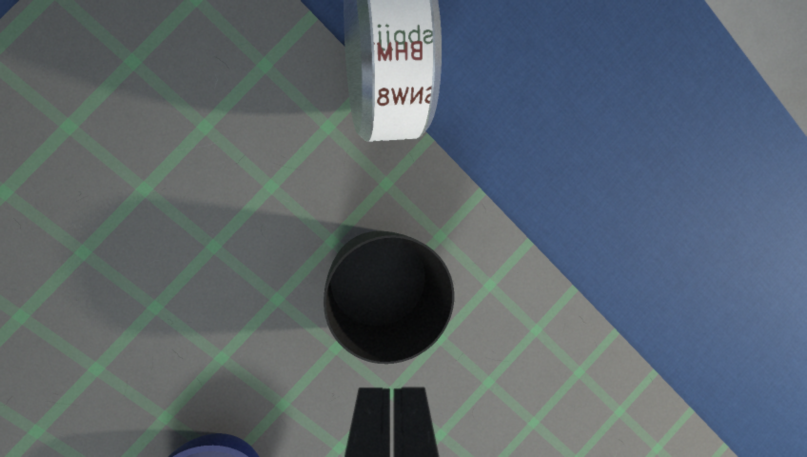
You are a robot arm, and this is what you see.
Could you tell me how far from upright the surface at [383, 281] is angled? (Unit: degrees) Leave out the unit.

90

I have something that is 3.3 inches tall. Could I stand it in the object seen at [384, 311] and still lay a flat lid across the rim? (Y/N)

N

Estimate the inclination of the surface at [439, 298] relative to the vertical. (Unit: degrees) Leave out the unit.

5

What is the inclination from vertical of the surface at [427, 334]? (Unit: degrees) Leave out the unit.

3

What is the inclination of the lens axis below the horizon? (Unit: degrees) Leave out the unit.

76

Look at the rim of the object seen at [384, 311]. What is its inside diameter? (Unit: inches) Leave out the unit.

2.6

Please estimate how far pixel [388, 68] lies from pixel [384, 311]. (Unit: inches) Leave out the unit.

6.0

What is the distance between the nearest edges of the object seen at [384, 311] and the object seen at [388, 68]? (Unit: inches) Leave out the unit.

1.9

